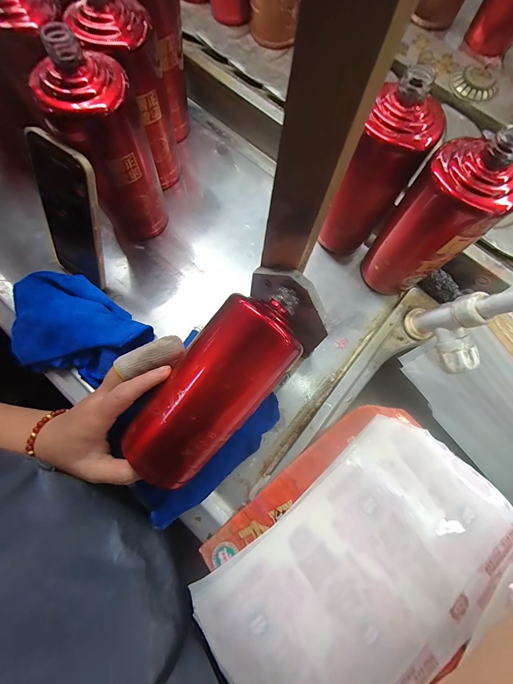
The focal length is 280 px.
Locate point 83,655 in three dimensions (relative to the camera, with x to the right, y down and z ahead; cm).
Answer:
(-10.6, 19.3, 17.2)

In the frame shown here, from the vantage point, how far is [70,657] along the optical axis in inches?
6.60

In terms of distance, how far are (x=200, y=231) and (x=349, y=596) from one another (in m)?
0.472

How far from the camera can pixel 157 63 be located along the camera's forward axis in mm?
312

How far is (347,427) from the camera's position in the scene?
335 mm

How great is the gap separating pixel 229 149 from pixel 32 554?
542 mm

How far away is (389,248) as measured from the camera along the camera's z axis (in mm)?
329

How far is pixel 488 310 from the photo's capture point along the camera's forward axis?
271mm

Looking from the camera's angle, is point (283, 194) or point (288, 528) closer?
point (283, 194)

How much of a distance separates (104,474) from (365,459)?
0.884 feet

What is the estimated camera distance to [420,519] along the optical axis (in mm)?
300

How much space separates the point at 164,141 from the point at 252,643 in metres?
0.556

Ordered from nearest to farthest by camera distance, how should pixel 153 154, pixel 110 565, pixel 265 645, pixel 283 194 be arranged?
pixel 283 194 < pixel 110 565 < pixel 265 645 < pixel 153 154

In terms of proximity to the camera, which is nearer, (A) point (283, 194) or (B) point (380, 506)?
(A) point (283, 194)

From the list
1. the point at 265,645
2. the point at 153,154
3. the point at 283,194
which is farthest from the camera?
the point at 153,154

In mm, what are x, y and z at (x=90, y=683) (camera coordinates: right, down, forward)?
(-97, 201, 164)

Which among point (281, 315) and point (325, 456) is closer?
point (281, 315)

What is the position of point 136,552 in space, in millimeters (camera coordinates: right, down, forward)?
(-108, 189, 252)

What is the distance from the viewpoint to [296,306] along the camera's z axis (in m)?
0.266

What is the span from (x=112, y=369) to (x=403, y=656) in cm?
38.7

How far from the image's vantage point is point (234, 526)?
29.3cm

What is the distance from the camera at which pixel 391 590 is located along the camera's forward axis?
28.1 cm

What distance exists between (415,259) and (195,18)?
20.66 inches
